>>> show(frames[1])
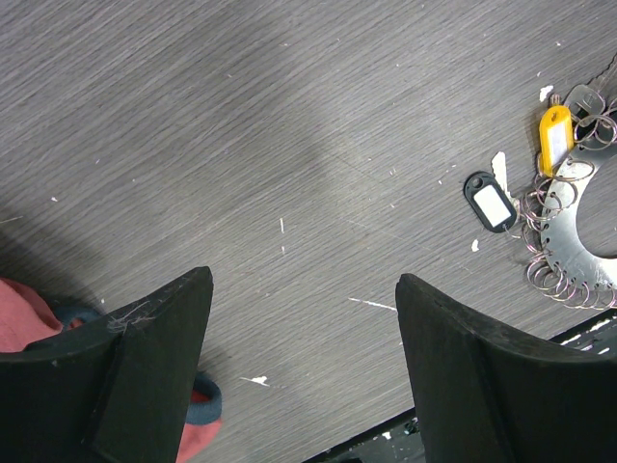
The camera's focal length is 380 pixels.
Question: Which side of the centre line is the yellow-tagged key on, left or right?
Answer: Right

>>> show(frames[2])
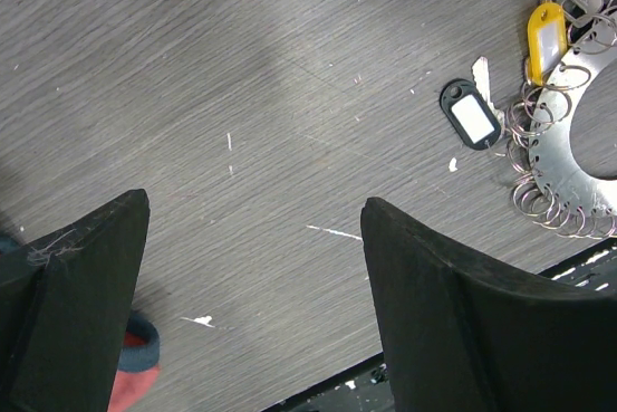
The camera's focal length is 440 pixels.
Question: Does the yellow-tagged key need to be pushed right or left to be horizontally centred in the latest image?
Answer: Left

